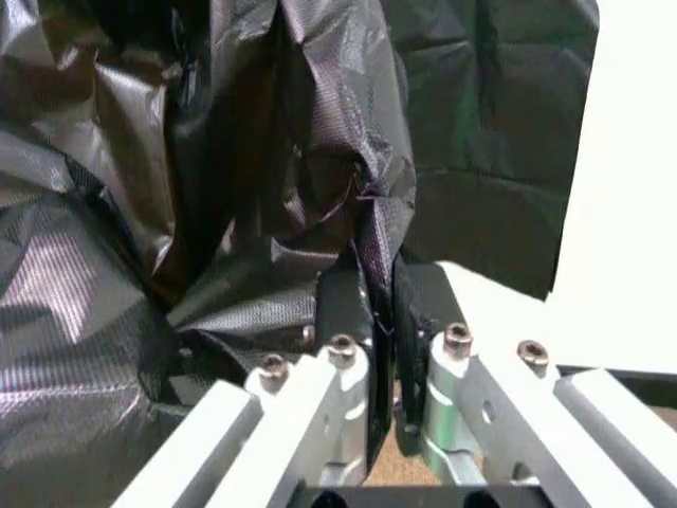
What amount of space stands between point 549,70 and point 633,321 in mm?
350

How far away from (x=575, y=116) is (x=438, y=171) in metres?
0.146

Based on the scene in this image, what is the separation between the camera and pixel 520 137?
0.372 meters

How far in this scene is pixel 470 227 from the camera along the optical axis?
0.447 m

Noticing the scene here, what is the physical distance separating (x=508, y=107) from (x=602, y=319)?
1.060ft

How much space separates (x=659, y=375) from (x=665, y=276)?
156 mm

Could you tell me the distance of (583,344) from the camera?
0.538 meters

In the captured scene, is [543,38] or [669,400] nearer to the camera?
[543,38]

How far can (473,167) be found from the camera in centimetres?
40.7

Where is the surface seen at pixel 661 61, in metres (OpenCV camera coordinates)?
(0.345, -0.154, 0.356)

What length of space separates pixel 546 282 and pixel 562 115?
0.164 m

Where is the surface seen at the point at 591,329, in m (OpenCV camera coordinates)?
(0.399, 0.083, 0.523)

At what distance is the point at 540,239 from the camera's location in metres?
0.414

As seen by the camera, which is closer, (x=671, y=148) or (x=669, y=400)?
(x=671, y=148)

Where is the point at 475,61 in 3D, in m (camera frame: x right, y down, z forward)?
(0.150, -0.155, 0.359)

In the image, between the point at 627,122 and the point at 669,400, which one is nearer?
the point at 627,122

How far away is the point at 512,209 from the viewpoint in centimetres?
41.2

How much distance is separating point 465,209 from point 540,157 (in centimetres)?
9.4

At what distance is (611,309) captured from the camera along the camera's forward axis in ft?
1.635

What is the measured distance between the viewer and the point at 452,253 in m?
0.481

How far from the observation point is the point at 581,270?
481 mm
